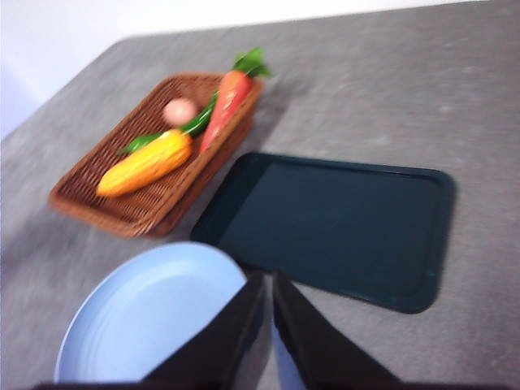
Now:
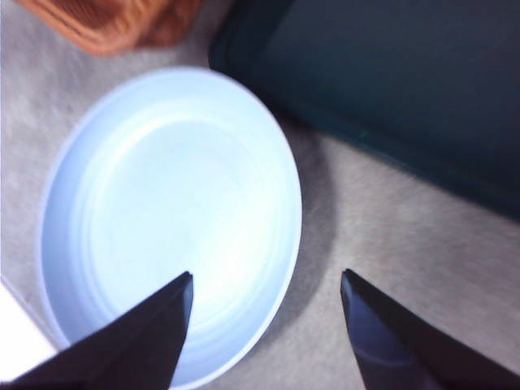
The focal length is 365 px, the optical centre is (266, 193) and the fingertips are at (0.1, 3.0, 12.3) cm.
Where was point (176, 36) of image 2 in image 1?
[168, 230]
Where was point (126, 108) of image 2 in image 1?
[135, 270]
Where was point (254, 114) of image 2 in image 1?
[220, 263]
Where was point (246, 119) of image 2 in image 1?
[217, 264]
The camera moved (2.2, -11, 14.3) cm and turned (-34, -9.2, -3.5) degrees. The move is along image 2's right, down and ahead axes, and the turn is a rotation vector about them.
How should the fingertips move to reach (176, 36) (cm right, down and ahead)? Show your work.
Match in image 1: (168, 230)
Lens distortion: small
Without the rotation = (168, 230) rotated by (34, 9.2, 3.5) degrees = (227, -6)
Disparity in x = 227 - 176 = 51 px
Pixels from centre = 227 - 266 = -39 px
Depth = (focal length * move right - pixels from centre * move ahead) / disparity = (365 * 2.2 - (-39) * 14.3) / 51 = (803 - (-557.7)) / 51 = 1360.7 / 51 = 26.7 cm
Right of the camera = (x - centre x) * depth / focal length = (176 - 266) * 26.7 / 365 = -6.6 cm
Down from the camera = (y - centre y) * depth / focal length = (36 - 193) * 26.7 / 365 = -11.5 cm
From the fingertips = (right, down, depth) - fingertips = (-6.6, -11.5, 26.7) - (0.1, 3.0, 12.3) = (-6.7, -14.5, 14.4) cm
Between the fingers? no
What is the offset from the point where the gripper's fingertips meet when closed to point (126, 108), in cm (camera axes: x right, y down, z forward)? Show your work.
Match in image 1: (135, 270)
Lens distortion: small
Without the rotation = (135, 270) rotated by (34, 9.2, 3.5) degrees = (196, 39)
Disparity in x = 196 - 126 = 70 px
Pixels from centre = 196 - 266 = -70 px
Depth = (focal length * move right - pixels from centre * move ahead) / disparity = (365 * 2.2 - (-70) * 14.3) / 70 = (803 - (-1001)) / 70 = 1804 / 70 = 25.8 cm
Right of the camera = (x - centre x) * depth / focal length = (126 - 266) * 25.8 / 365 = -9.9 cm
Down from the camera = (y - centre y) * depth / focal length = (108 - 193) * 25.8 / 365 = -6.0 cm
From the fingertips = (right, down, depth) - fingertips = (-9.9, -6.0, 25.8) - (0.1, 3.0, 12.3) = (-10.0, -9.0, 13.5) cm
Between the fingers? no
